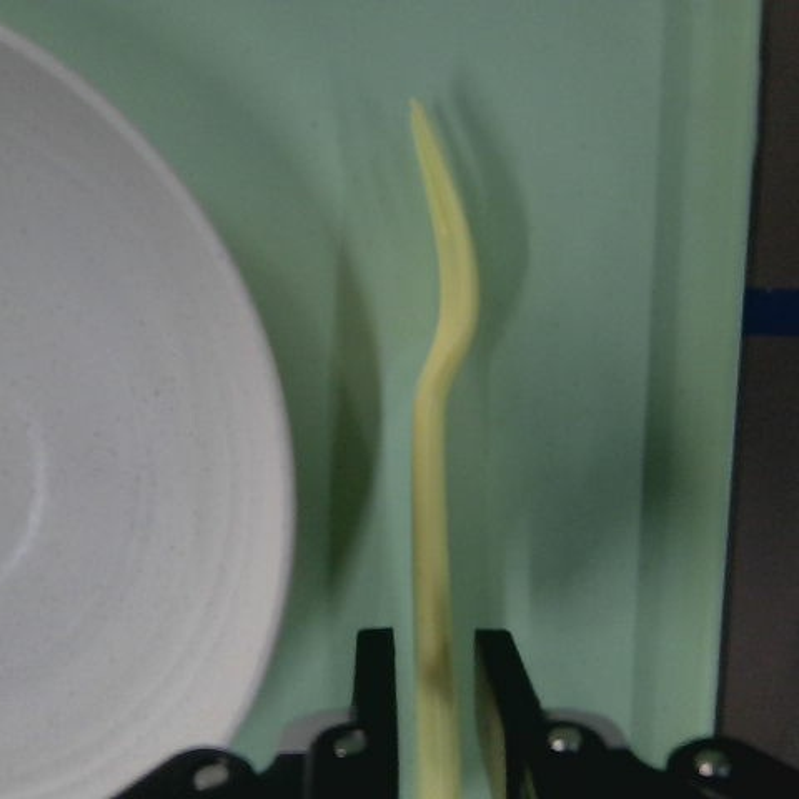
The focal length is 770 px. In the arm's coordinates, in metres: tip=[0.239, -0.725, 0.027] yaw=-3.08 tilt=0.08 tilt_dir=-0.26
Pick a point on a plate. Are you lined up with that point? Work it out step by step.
Plate: at (70, 453)
Where the gripper would land: (434, 659)
Offset right in the image ≈ -0.081 m
Offset up in the image ≈ 0.046 m
Image right, in the arm's axes = (cos(yaw), sin(yaw)) = (cos(-3.08), sin(-3.08)) = (-0.998, -0.062)
Image up, in the arm's axes = (-sin(yaw), cos(yaw)) = (0.062, -0.998)
Move = offset right * image right + offset up * image up = -0.081 * (-0.998, -0.062) + 0.046 * (0.062, -0.998) = (0.084, -0.041) m
Goal = tip + move = (0.239, -0.725) + (0.084, -0.041) = (0.323, -0.766) m
Distance to move = sqrt(0.084^2 + (-0.041)^2) = 0.093 m
Lined up (within 0.02 m)? 0.093 >= 0.02, so no
